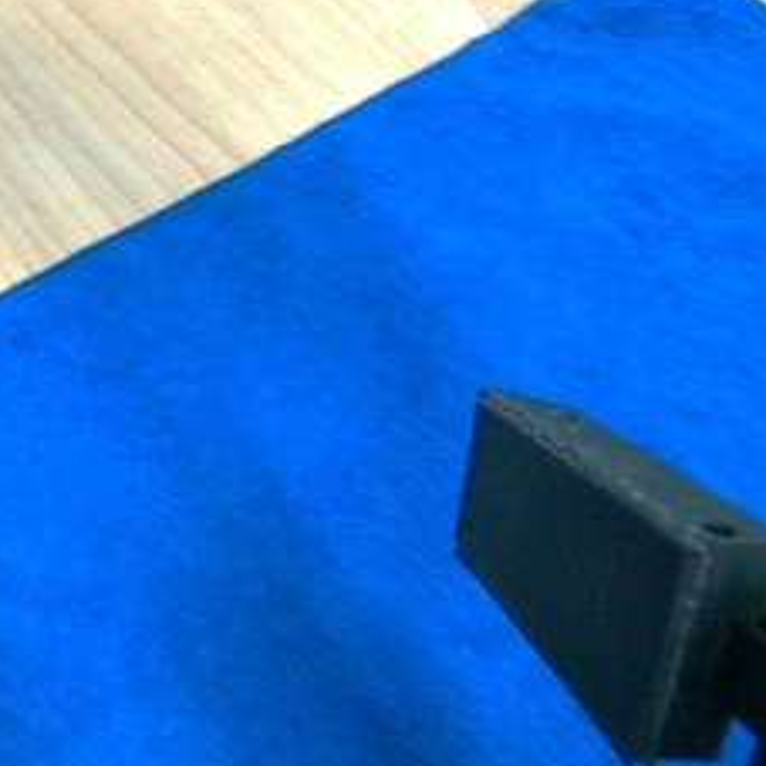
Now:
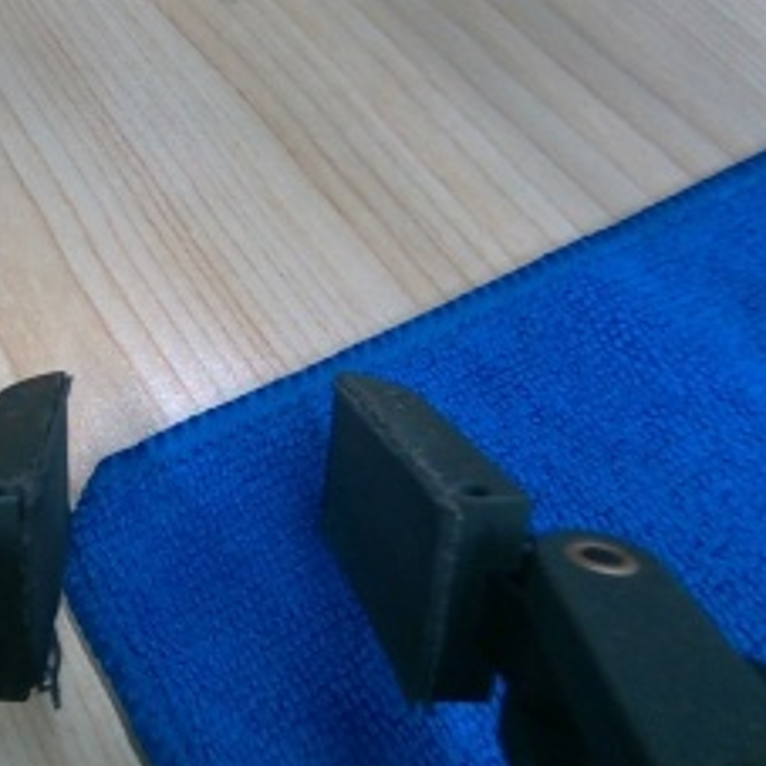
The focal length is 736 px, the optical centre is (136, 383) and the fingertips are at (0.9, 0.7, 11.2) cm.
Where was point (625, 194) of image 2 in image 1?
[159, 200]
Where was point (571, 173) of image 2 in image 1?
[125, 191]
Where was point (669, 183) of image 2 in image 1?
[190, 189]
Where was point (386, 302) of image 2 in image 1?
out of view
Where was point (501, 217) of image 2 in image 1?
[67, 227]
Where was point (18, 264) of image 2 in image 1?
out of view
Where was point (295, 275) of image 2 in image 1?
out of view
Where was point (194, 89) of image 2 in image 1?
out of view
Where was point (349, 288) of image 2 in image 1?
out of view
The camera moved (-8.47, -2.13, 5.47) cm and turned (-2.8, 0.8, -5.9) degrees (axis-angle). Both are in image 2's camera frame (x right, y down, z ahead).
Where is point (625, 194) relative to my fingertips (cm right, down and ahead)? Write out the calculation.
Same point in image 1: (159, 200)
Lens distortion: small
Without the rotation = (159, 200) rotated by (2.8, -0.8, 5.9) degrees = (170, 164)
Shift in x = 170 − 625 = -455 px
Pixels from centre = 170 − 136 = 34 px
Depth = (focal length × move right − pixels from centre × move ahead) / shift = (736 × (-8.47) − 34 × 5.47) / (-455) = (-6233.92 − 185.98) / (-455) = -6419.9 / (-455) = 14.1 cm
Right of the camera ≈ 9.5 cm
Down from the camera ≈ -3.7 cm
Offset = (right, down, depth) − fingertips = (9.5, -3.7, 14.1) − (0.9, 0.7, 11.2) = (8.6, -4.4, 2.9) cm
If I closed now, would that point be between the fingertips? no
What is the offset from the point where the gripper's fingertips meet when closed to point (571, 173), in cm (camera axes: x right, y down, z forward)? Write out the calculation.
Same point in image 1: (125, 191)
Lens distortion: small
Without the rotation = (125, 191) rotated by (2.8, -0.8, 5.9) degrees = (136, 151)
Shift in x = 136 − 571 = -435 px
Pixels from centre = 136 − 136 = 0 px
Depth = (focal length × move right − pixels from centre × move ahead) / shift = (736 × (-8.47) − 0 × 5.47) / (-435) = (-6233.92 − 0) / (-435) = -6233.92 / (-435) = 14.3 cm
Right of the camera = (x − centre x) × depth / focal length = (571 − 136) × 14.3 / 736 = 8.5 cm
Down from the camera = (y − centre y) × depth / focal length = (173 − 383) × 14.3 / 736 = -4.1 cm
Offset = (right, down, depth) − fingertips = (8.5, -4.1, 14.3) − (0.9, 0.7, 11.2) = (7.6, -4.8, 3.1) cm
If I closed now, would that point be between the fingertips? no
